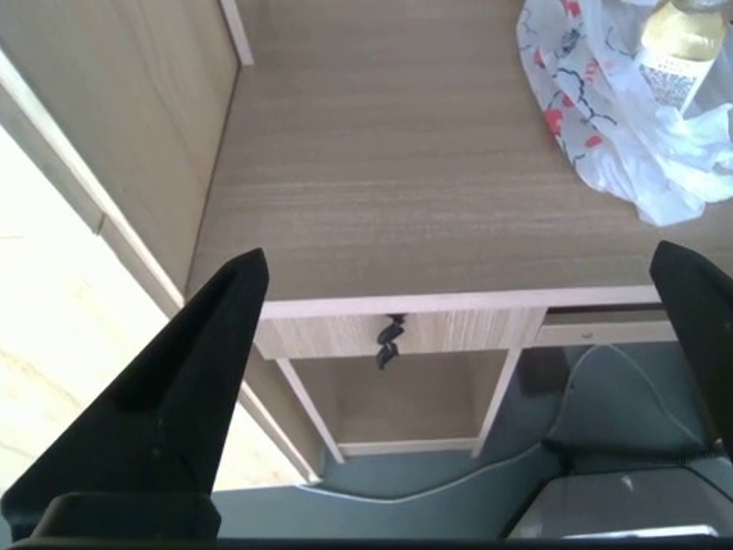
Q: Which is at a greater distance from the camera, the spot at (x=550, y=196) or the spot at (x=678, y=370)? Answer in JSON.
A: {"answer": "spot at (x=678, y=370)"}
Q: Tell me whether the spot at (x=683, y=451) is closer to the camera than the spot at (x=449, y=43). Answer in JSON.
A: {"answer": false}
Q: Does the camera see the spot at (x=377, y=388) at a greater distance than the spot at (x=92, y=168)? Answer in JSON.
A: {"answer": true}
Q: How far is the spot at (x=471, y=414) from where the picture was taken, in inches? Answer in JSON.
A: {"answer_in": 37.2}
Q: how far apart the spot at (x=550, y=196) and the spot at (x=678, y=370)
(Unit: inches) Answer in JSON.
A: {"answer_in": 32.8}
